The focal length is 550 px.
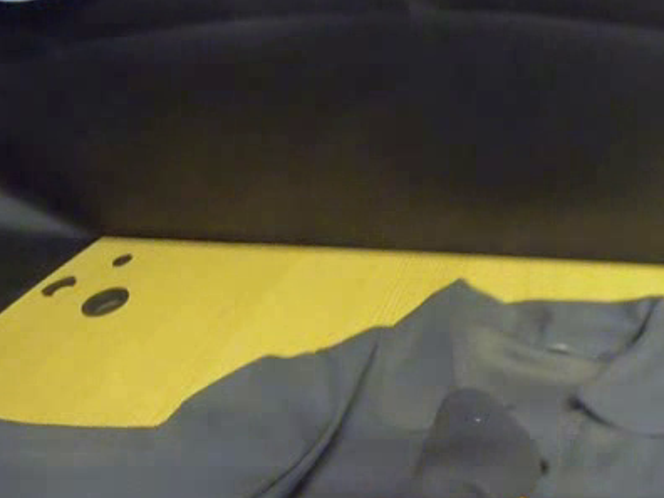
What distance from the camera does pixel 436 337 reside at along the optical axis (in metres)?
0.39

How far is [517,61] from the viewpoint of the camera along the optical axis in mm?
361

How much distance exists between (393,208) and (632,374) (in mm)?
274

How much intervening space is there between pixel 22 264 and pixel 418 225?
495 mm

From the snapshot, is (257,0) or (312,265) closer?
(257,0)

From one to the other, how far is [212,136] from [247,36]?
11.8 centimetres

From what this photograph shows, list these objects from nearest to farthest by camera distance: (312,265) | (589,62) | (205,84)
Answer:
(589,62), (205,84), (312,265)

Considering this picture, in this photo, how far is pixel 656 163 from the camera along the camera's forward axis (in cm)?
37.8

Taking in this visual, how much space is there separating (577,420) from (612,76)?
282 millimetres

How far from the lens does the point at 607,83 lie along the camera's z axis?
34.6 cm

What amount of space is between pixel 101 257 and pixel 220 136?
0.29 metres

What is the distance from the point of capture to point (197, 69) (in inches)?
16.87

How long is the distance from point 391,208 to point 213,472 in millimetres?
312

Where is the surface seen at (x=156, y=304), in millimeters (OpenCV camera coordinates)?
(-181, 60, 526)

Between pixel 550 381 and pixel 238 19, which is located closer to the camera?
pixel 550 381

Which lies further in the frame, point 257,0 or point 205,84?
point 205,84

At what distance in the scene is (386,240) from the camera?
0.53 metres

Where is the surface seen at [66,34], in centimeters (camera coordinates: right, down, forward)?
(-26.5, -22.3, 42.2)

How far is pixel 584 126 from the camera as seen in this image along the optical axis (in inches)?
14.94

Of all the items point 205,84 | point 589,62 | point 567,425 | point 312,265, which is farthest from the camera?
point 312,265

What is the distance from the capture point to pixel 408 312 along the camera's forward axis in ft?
1.49

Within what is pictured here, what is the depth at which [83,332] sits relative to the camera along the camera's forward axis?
49.4cm

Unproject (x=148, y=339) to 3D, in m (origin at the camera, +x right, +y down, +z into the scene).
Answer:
(-0.173, 0.089, 0.471)
